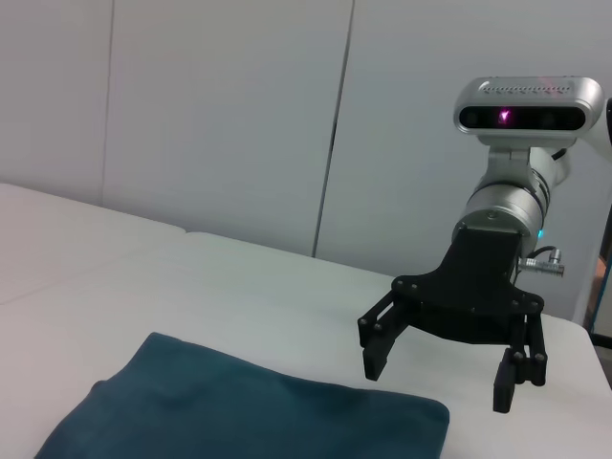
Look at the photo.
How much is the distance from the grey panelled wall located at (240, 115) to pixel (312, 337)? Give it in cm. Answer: 41.1
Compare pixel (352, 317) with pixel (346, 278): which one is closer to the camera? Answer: pixel (352, 317)
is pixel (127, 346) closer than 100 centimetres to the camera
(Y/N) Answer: Y
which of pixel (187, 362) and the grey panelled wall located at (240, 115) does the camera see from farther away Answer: grey panelled wall located at (240, 115)
